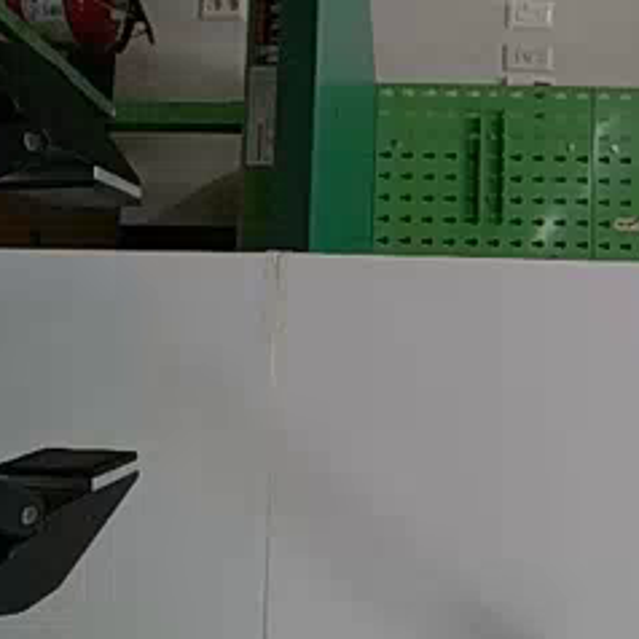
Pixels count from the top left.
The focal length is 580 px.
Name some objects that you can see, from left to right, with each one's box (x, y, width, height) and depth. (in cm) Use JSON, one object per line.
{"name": "green perforated metal panel", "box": [373, 86, 220, 172], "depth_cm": 128.2}
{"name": "white wall outlet", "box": [505, 43, 48, 29], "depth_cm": 137.7}

